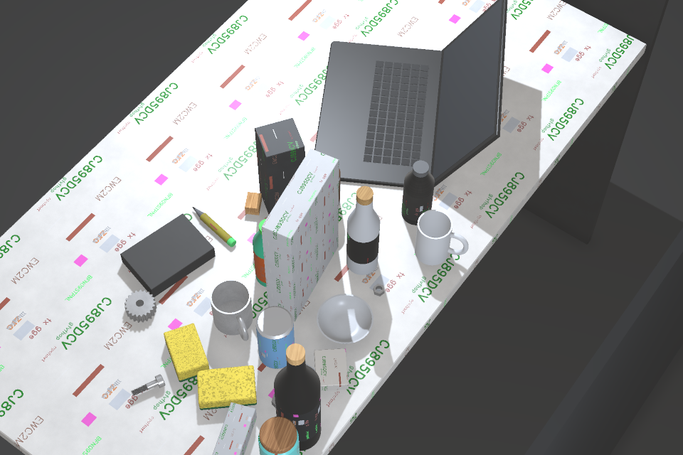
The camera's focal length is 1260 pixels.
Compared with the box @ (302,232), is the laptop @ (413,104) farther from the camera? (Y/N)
Y
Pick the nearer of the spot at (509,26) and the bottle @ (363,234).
the bottle @ (363,234)
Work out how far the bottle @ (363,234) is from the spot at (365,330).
approx. 0.18 metres
